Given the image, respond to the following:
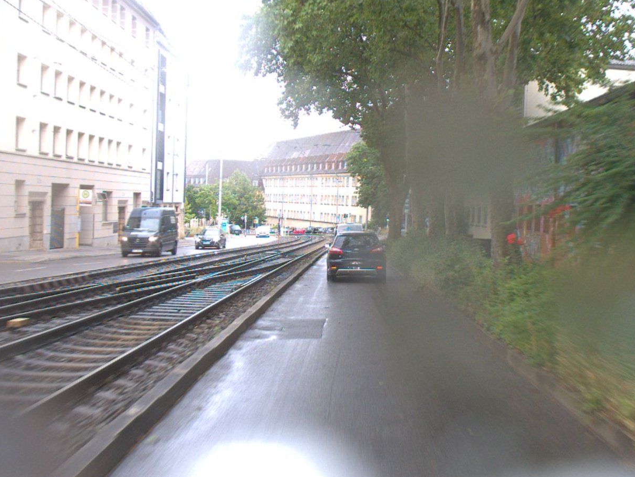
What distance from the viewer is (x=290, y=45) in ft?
106

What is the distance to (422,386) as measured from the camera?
317 inches

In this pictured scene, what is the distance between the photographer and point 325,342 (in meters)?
11.1

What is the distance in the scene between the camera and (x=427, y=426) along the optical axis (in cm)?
630

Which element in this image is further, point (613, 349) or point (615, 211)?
point (615, 211)

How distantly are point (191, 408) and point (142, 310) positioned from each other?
9328 millimetres

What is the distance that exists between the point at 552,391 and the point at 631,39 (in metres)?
21.4

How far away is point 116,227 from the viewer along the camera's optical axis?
5945 centimetres

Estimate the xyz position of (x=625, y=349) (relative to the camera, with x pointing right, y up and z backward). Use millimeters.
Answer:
(2314, -792, -6270)

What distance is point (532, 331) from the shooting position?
9962mm

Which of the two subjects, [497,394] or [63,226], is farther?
[63,226]

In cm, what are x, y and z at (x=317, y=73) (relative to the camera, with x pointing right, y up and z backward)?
(2, 869, -4719)

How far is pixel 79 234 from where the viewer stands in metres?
50.6

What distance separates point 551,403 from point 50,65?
43192mm

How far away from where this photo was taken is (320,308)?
16.2m

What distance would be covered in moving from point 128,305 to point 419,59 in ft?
56.4

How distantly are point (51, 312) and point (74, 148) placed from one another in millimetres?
37965

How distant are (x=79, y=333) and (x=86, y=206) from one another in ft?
131

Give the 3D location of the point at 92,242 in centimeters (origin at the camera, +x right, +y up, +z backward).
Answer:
(-1418, -23, -5482)

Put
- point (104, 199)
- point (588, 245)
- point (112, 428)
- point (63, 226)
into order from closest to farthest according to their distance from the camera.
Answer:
point (112, 428) → point (588, 245) → point (63, 226) → point (104, 199)

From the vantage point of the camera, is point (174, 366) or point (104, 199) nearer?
point (174, 366)

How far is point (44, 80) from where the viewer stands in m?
46.1

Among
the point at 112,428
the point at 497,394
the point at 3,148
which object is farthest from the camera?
the point at 3,148
